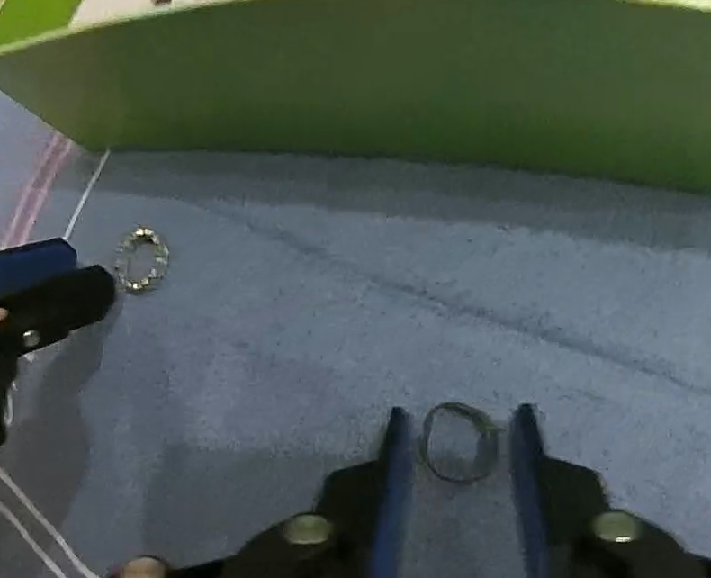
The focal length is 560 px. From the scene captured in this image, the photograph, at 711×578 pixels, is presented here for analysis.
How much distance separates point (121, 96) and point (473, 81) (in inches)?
4.30

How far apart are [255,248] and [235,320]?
2.3 centimetres

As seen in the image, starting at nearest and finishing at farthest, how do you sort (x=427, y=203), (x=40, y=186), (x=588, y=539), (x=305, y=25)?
1. (x=588, y=539)
2. (x=305, y=25)
3. (x=427, y=203)
4. (x=40, y=186)

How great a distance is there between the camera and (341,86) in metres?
0.127

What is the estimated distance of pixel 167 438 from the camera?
165mm

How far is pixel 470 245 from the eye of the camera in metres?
0.148

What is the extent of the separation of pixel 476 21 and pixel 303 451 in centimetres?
11.6

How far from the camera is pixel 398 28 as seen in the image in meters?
0.100

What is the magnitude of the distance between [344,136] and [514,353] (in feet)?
0.251

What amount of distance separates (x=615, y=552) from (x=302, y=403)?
10.1 centimetres

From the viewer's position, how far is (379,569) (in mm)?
76

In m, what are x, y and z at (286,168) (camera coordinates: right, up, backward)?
(-0.023, 0.038, -0.175)

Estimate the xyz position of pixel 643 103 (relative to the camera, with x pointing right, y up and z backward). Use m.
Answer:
(0.059, 0.040, -0.100)

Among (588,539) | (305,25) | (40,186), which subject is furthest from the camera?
(40,186)

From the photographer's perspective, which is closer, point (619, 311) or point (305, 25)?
point (305, 25)

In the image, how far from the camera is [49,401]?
0.616 feet

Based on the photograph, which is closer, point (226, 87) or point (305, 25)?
point (305, 25)

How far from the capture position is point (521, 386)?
0.441ft

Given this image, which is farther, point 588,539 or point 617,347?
point 617,347

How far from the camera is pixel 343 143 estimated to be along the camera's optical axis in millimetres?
159

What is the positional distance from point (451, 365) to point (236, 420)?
0.066m

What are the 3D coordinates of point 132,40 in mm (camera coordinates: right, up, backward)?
(-59, 61, -122)

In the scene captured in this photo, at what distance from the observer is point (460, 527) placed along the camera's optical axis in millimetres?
130
